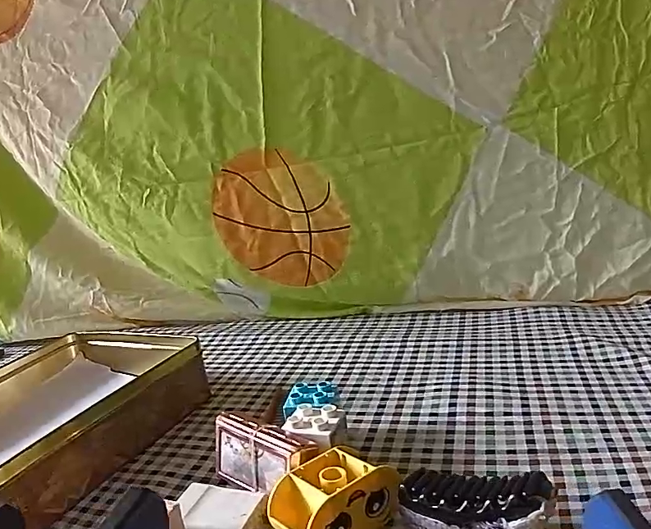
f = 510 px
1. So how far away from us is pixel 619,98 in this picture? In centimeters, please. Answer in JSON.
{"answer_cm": 47.2}
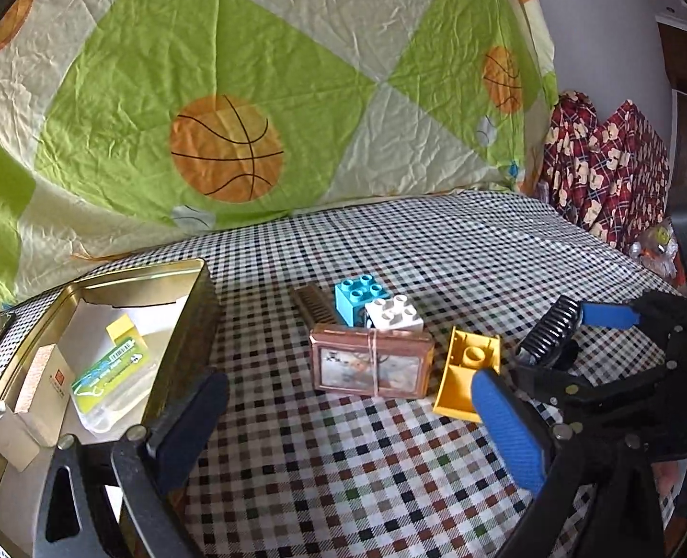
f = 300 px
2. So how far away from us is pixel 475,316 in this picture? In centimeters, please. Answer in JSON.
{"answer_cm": 24.1}
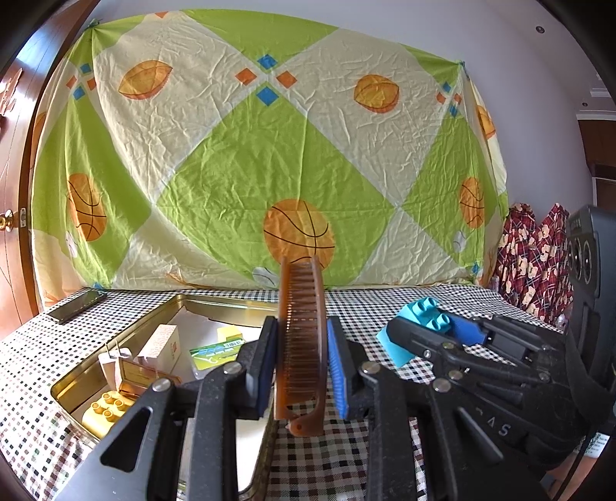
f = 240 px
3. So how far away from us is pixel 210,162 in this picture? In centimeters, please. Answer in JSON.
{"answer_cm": 41.3}
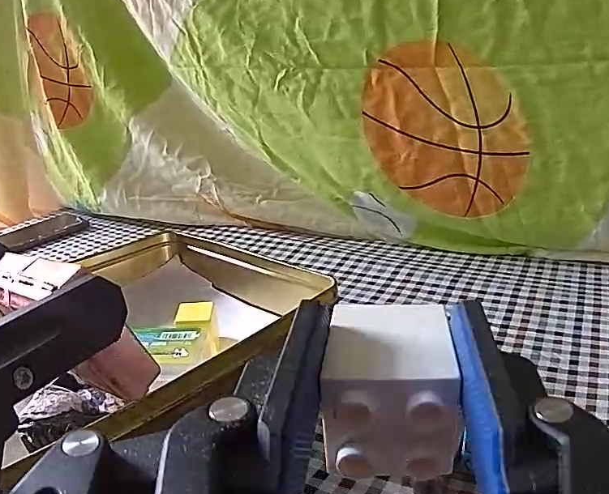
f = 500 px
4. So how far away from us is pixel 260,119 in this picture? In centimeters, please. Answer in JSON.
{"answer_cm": 50.0}
